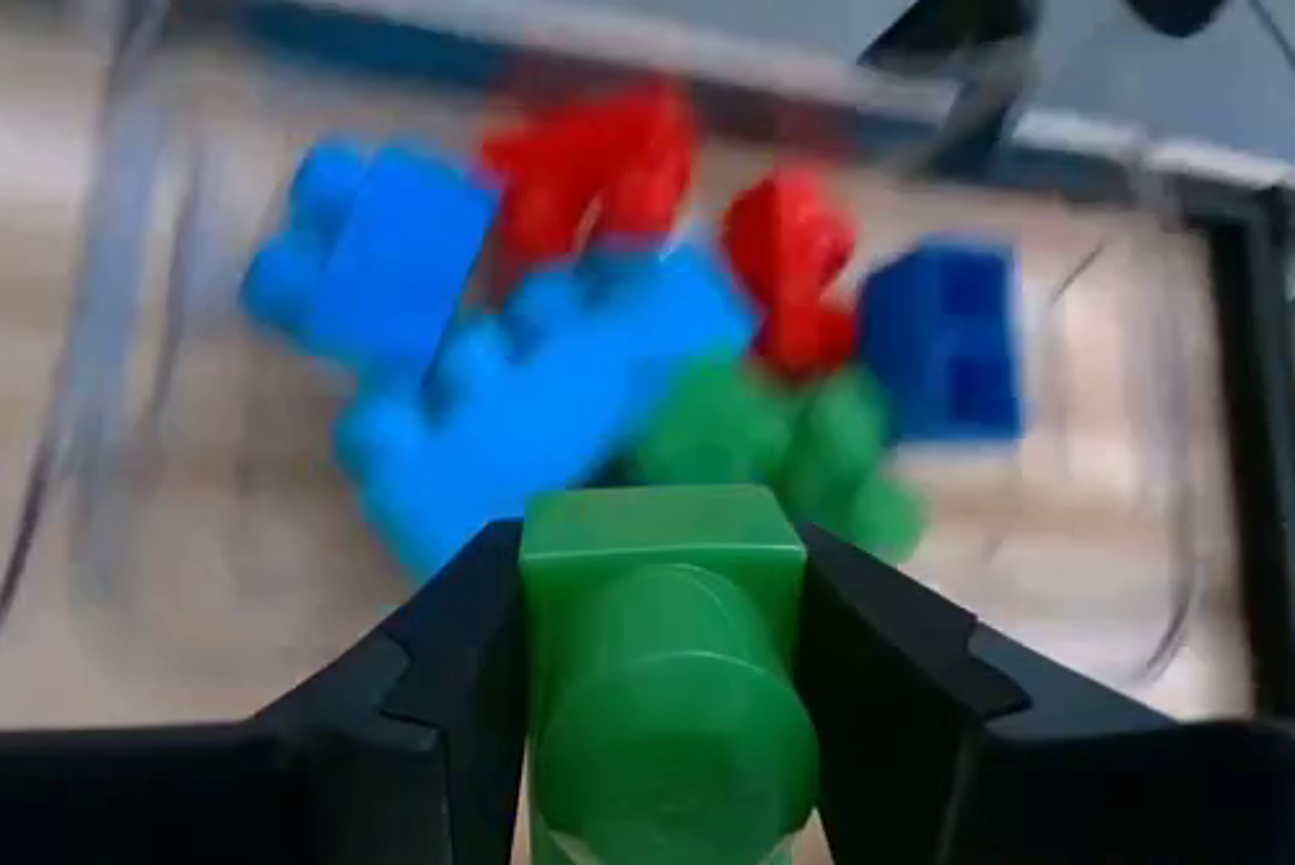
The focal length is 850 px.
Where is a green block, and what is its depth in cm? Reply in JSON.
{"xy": [717, 435], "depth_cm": 23.5}
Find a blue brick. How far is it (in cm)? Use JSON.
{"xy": [938, 313], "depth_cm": 26.6}
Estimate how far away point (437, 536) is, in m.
0.236
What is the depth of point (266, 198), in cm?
27.7
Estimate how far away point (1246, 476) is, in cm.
35.7
